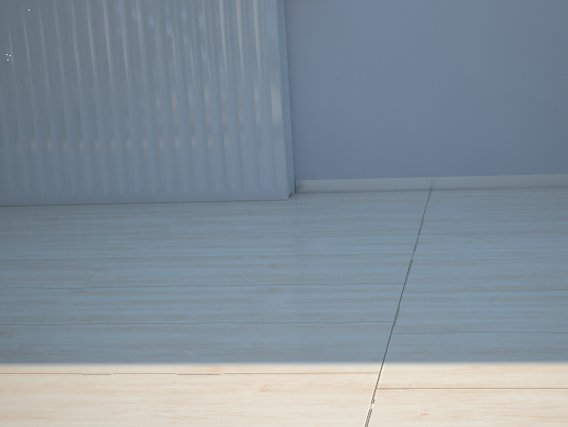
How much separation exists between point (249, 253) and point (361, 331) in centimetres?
67

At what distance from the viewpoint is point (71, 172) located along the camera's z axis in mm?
3064

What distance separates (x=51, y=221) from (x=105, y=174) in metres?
0.28

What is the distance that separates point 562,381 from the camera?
4.49ft

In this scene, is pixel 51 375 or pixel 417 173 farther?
pixel 417 173

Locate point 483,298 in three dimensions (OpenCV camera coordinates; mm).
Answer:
(388, 165, 1801)

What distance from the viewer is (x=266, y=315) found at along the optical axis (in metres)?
1.80

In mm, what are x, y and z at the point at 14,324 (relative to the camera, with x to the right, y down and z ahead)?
(-509, 210, 1855)

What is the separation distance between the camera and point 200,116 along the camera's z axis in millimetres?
2942

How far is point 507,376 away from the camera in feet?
4.62

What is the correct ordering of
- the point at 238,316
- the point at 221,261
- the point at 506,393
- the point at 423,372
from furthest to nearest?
1. the point at 221,261
2. the point at 238,316
3. the point at 423,372
4. the point at 506,393

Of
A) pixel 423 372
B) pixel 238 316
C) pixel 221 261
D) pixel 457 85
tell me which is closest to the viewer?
pixel 423 372

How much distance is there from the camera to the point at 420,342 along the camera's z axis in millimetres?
1582

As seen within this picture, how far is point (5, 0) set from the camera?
2991 millimetres

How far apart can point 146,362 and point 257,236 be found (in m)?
0.90

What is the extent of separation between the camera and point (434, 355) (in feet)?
4.98

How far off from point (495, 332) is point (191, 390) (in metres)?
0.53

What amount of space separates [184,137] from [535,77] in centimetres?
111

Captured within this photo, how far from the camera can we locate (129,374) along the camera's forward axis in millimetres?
1543

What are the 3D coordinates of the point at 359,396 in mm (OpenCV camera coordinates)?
(110, 267, 1378)

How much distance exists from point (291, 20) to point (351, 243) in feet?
3.06

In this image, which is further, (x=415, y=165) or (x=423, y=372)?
(x=415, y=165)

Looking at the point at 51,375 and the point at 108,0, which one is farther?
the point at 108,0
